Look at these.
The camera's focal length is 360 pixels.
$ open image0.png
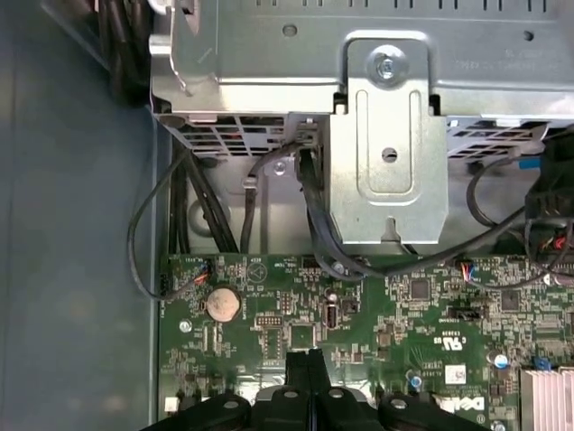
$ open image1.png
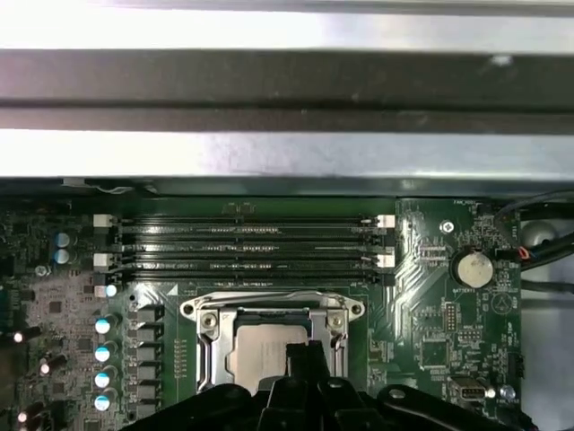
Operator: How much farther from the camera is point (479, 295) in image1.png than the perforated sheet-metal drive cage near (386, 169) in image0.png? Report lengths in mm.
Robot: 58
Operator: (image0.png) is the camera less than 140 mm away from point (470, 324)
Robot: No
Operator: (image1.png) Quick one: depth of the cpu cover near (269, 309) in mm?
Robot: 193
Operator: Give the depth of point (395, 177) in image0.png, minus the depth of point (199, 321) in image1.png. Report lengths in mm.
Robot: -50
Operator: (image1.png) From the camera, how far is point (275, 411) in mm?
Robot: 92
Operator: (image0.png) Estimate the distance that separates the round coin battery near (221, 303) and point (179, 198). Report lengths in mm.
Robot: 75
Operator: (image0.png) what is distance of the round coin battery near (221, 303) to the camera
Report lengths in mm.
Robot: 215
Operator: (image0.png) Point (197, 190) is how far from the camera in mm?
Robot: 232
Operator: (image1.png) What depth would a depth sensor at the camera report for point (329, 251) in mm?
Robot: 199
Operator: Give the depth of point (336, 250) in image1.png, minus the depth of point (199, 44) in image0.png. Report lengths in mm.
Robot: 86
